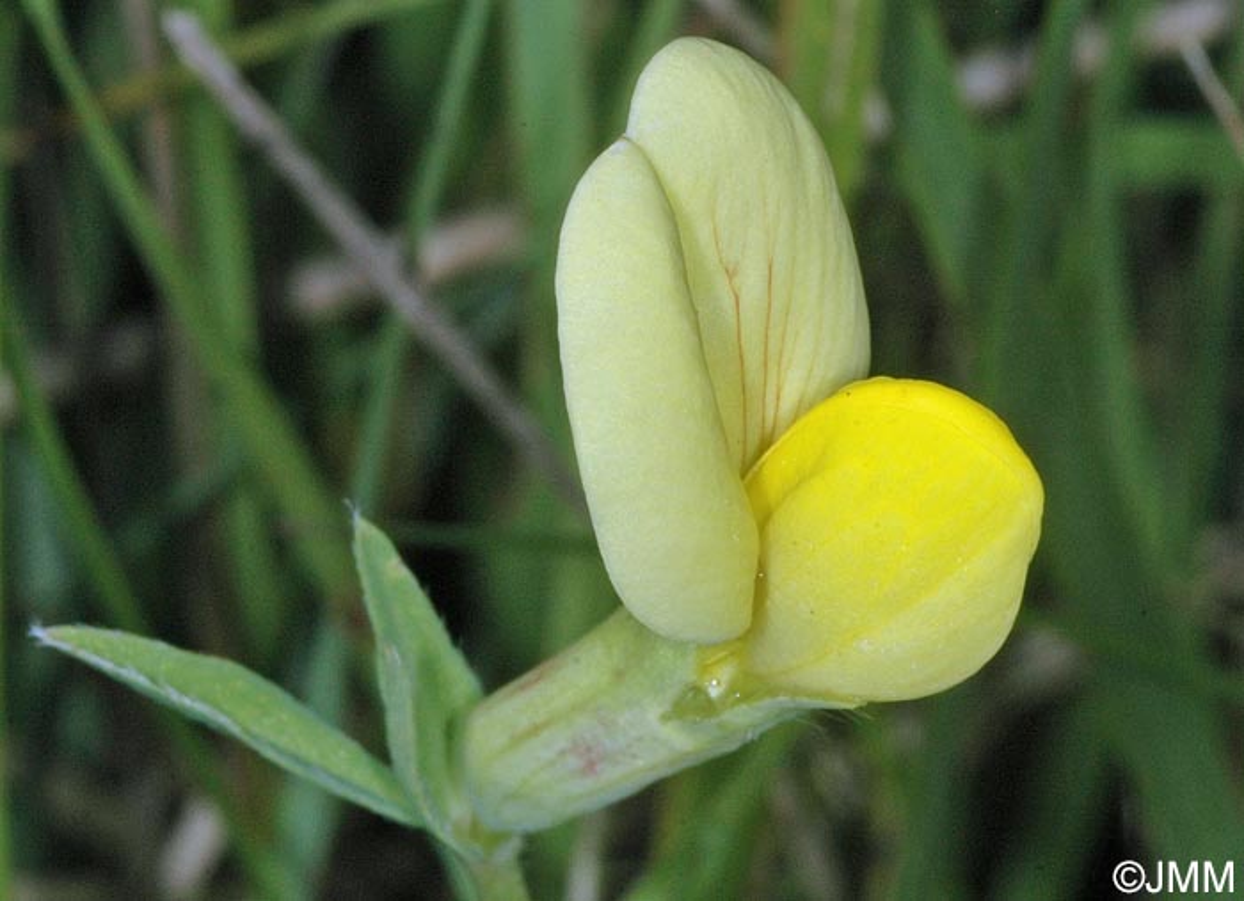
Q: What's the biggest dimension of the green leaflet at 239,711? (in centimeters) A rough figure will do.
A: Roughly 2 cm
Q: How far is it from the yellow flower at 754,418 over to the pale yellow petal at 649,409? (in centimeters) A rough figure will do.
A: Roughly 2 cm
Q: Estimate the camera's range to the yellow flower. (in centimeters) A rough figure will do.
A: Roughly 12 cm
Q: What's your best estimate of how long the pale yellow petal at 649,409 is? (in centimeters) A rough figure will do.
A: Roughly 2 cm
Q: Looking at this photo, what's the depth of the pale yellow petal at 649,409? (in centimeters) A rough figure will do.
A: Roughly 10 cm
